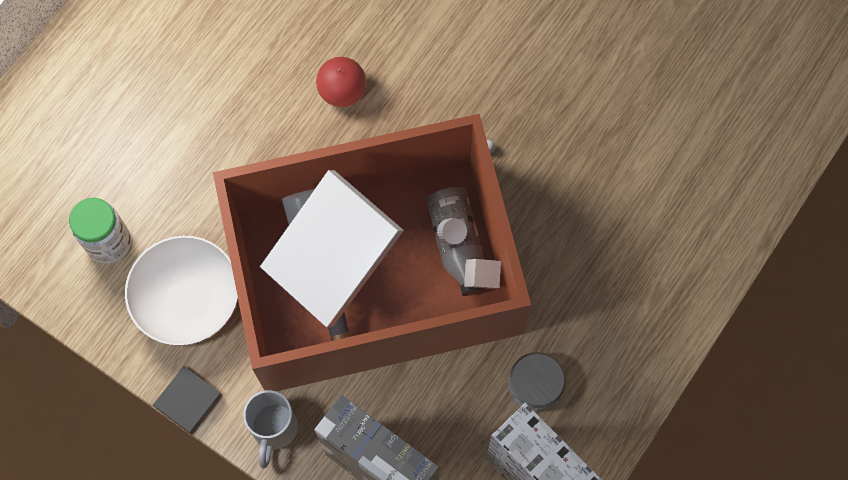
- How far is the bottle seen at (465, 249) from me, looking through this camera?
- about 2.07 metres
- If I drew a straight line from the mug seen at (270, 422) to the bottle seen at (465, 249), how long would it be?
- about 0.39 metres
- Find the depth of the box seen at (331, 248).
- about 1.94 metres
